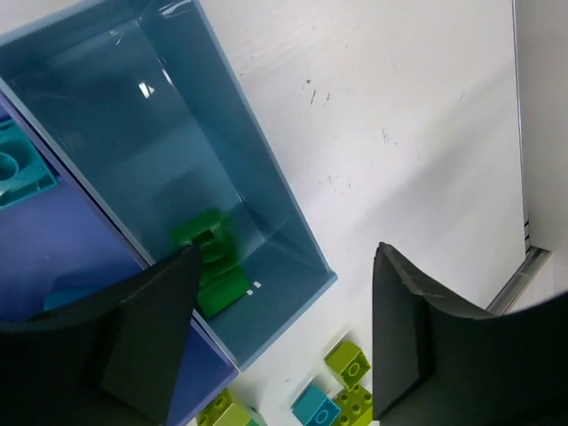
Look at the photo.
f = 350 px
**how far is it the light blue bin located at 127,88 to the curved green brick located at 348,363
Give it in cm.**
27.7 centimeters

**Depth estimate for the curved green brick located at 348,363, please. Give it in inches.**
12.3 inches

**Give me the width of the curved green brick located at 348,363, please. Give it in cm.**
4.0 centimeters

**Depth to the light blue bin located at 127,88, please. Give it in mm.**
185 millimeters

